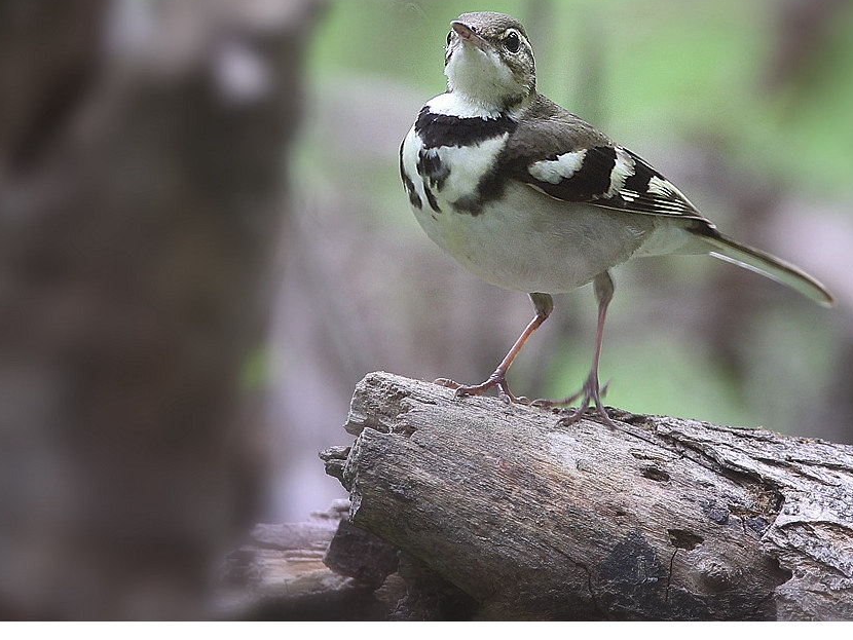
Depth to the bird, please.

The bird sits about 0.525 m away.

